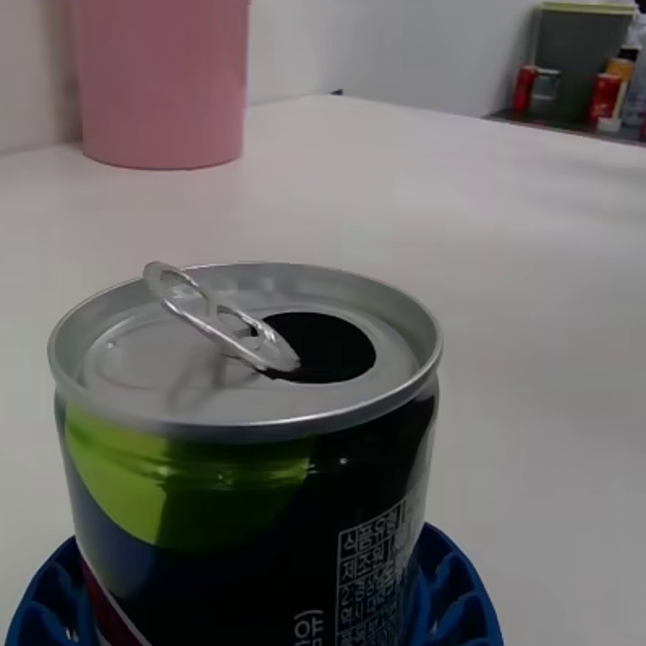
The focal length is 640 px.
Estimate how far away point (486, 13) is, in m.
1.220
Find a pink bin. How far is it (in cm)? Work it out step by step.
Pixel: (154, 10)
Endpoints: (69, 9), (248, 19)
Size in pixels = √((248 - 69)² + (19 - 9)²) = 179 px
Physical size ≈ 15.0 cm
Distance from the camera = focal length × physical size / size in pixels = 640 × 15.0 / 179 = 53.6 cm
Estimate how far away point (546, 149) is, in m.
0.679
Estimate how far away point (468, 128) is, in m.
0.755
